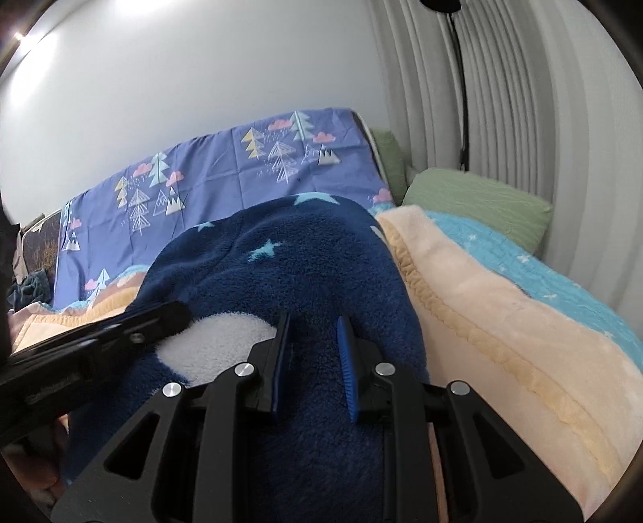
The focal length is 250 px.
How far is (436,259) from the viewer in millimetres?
359

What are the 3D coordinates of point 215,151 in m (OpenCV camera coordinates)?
(-0.394, -0.425, 0.833)

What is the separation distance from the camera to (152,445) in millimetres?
38

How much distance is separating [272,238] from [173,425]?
12.0 cm

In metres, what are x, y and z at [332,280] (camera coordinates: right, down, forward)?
(0.008, 0.009, 0.127)

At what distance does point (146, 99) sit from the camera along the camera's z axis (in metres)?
0.750

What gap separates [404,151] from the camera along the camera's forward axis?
44.64 inches

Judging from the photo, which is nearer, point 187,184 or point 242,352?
point 242,352

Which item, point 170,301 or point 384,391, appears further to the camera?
point 170,301

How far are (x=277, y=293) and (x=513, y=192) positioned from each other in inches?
26.35

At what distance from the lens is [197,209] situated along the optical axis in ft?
2.633

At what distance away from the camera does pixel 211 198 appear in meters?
0.816

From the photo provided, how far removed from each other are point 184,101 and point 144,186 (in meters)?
0.429

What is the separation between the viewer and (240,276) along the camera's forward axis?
0.132m

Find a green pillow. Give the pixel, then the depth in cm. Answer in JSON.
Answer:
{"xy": [479, 200], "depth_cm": 55.6}

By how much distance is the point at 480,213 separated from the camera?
21.02 inches

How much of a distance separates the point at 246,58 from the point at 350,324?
4.195 feet

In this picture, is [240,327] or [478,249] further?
[478,249]

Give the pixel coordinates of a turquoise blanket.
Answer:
[534, 264]
